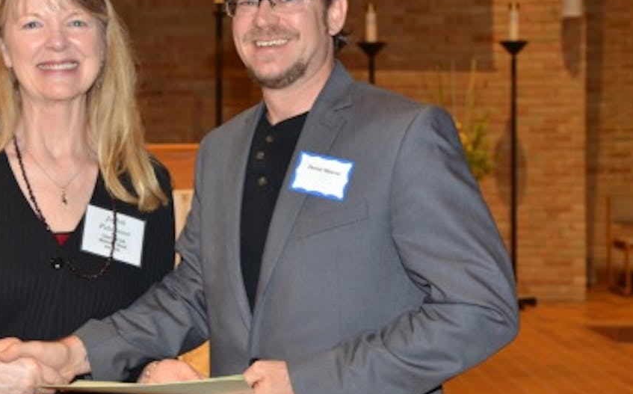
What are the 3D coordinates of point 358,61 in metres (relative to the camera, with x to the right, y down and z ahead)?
(0.39, -1.26, 11.52)

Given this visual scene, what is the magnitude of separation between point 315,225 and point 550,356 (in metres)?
6.52

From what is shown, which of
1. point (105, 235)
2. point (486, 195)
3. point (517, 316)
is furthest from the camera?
point (486, 195)

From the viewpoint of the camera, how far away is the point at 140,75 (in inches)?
99.8

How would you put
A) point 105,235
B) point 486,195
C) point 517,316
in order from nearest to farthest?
1. point 517,316
2. point 105,235
3. point 486,195

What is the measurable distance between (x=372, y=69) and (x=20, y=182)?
7845 mm

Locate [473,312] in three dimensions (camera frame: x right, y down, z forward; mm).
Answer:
(233, 171, 1831)

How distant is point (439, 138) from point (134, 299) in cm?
68

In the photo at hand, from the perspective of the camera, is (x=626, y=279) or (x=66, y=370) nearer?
(x=66, y=370)

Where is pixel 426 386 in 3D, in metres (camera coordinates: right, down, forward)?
(0.17, 0.29, 1.85)

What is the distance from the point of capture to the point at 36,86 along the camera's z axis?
2.19 m

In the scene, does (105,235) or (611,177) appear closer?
(105,235)

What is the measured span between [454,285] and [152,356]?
2.01 feet

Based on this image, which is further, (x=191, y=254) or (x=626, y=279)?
(x=626, y=279)

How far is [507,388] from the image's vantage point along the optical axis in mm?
7043

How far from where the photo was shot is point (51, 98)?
7.19 feet

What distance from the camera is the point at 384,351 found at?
72.5 inches

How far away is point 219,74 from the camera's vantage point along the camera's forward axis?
9.58 meters

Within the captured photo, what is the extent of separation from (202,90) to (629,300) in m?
4.47

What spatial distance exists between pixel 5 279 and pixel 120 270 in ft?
0.75

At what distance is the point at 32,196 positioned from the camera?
217 centimetres

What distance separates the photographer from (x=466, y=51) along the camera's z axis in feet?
38.1

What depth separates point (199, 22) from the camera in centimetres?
1155
